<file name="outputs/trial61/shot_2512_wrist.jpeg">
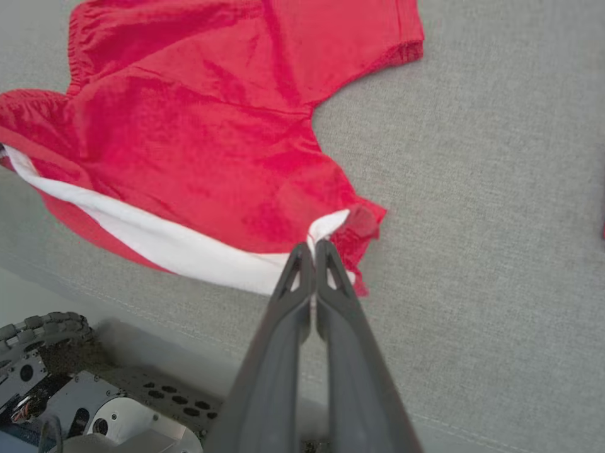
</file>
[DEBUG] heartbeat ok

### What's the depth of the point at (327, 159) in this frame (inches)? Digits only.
8.8

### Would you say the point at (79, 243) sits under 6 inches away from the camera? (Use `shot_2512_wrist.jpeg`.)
No.

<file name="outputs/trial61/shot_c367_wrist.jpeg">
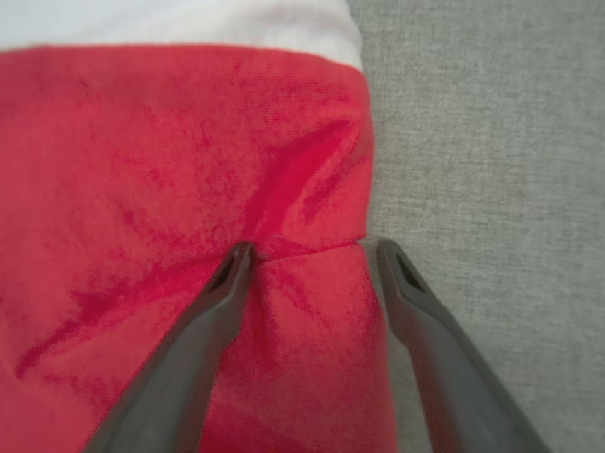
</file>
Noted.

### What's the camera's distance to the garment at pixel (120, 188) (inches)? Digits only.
4.6

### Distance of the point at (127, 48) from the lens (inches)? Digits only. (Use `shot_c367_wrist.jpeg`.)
4.8

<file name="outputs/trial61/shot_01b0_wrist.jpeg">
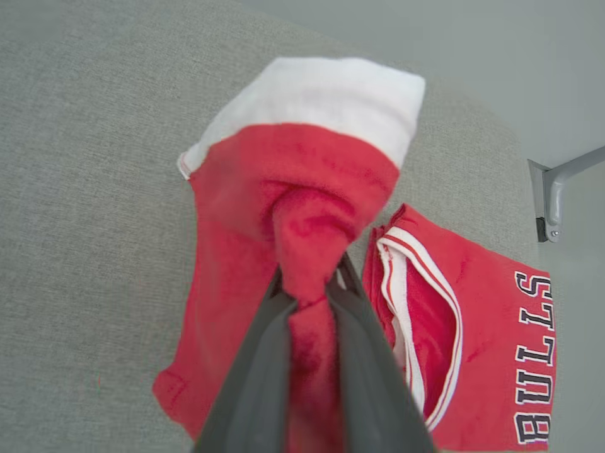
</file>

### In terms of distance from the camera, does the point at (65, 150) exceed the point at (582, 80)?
No.

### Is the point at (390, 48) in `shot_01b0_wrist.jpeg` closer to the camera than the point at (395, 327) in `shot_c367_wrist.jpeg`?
No.

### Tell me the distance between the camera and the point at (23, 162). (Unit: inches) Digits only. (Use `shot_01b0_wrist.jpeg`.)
7.7

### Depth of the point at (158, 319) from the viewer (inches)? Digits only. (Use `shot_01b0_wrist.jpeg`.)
7.9

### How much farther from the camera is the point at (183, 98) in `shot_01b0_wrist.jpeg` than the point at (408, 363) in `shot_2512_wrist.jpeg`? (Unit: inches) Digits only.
1.7

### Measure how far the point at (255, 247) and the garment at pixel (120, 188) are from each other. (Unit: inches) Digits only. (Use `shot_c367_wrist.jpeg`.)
2.3

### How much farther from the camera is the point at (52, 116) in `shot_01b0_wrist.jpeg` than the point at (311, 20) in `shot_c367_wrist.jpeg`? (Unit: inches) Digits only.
3.8

